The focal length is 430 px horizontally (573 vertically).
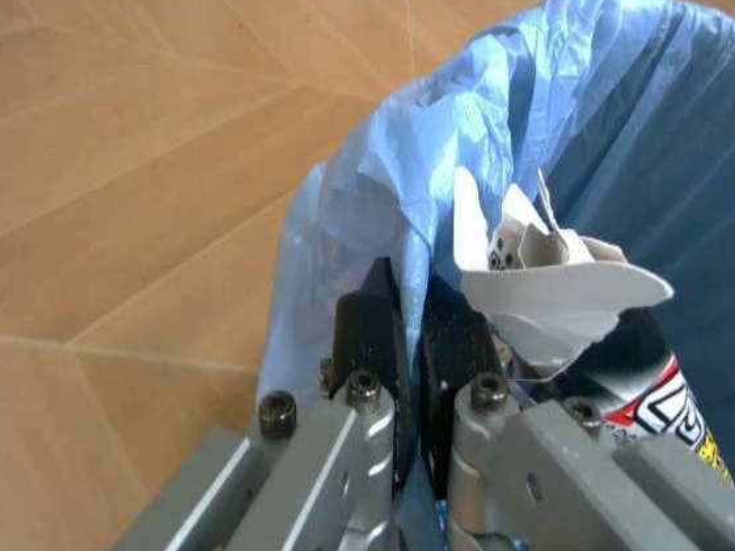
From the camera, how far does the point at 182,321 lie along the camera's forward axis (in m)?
0.47

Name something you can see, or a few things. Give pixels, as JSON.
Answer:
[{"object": "crumpled white paper", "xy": [554, 274]}]

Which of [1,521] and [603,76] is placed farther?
[1,521]

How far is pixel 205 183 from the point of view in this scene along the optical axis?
1.859 ft

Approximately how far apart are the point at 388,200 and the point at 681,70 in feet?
0.44

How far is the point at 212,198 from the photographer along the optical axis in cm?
55.9

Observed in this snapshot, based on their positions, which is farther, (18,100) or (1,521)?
(18,100)

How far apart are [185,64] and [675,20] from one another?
2.198ft

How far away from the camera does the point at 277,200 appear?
1.899ft

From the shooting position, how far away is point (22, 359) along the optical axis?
0.42m

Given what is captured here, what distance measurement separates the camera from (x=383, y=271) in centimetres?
12.8

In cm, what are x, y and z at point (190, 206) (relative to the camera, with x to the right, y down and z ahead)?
(-22.8, -6.7, 54.5)

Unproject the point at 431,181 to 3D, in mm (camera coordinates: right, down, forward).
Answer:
(18, -20, 122)

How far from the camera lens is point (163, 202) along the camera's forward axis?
1.770 ft

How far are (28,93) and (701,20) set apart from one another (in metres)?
0.73

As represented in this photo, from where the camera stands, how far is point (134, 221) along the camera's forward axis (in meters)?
0.52

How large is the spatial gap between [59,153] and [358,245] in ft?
1.86

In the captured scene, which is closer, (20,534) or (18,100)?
(20,534)
